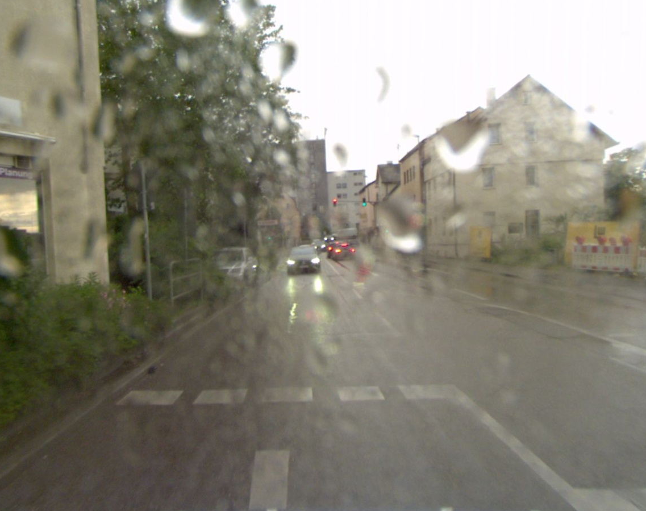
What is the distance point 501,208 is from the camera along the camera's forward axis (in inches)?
1386

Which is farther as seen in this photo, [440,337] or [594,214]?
[594,214]

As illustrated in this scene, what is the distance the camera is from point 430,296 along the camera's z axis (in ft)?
52.3

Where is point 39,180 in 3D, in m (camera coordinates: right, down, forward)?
(-5.61, -1.47, 9.63)

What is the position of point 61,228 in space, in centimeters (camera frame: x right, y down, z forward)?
(-528, -53, 989)

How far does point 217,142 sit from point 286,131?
3.01m

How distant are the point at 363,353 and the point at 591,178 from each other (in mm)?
32498

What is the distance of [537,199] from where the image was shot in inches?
1388

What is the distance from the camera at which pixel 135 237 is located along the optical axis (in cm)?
1525

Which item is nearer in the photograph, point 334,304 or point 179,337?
point 179,337

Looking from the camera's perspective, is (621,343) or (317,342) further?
(621,343)

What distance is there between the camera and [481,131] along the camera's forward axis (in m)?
34.9

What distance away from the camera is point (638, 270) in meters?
19.4

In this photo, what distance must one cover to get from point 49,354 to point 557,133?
36.2 metres

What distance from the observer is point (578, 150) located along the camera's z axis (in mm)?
35111

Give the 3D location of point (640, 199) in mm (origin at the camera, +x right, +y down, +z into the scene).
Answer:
(44155, -7977, 77798)

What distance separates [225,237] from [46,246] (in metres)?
22.6

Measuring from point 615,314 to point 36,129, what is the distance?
1922 cm

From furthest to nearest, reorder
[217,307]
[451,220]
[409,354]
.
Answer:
[451,220] → [217,307] → [409,354]

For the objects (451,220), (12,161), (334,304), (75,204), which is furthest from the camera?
(451,220)

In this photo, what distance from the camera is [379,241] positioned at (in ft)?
242

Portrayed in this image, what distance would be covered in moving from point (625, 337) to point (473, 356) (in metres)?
14.0

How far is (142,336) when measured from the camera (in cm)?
696
